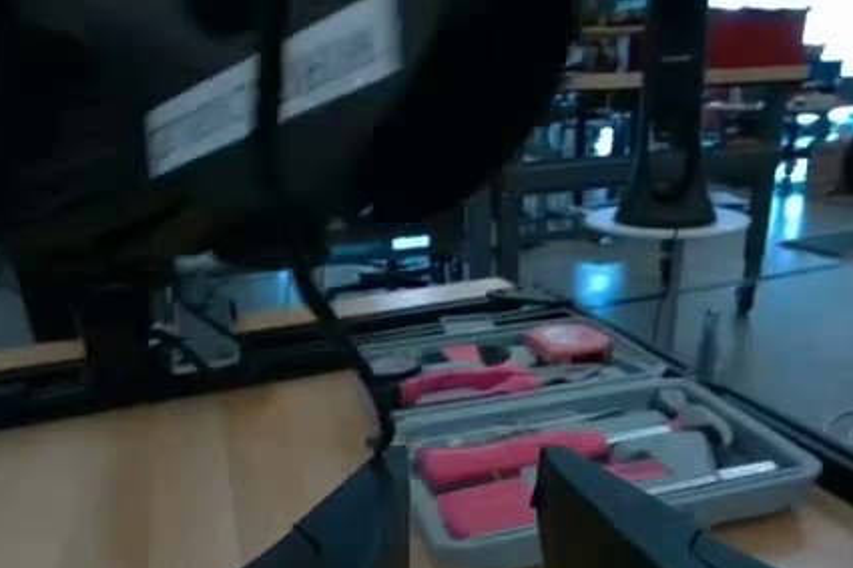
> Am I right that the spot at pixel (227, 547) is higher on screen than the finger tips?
No.
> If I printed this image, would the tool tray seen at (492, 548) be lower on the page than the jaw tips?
Yes.
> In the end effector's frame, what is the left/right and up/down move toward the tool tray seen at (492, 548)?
The in-plane displacement from the gripper axis to the tool tray seen at (492, 548) amounts to 1.0 inches right and 4.7 inches down.
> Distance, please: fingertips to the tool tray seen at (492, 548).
About 7.4 inches from the tool tray seen at (492, 548).
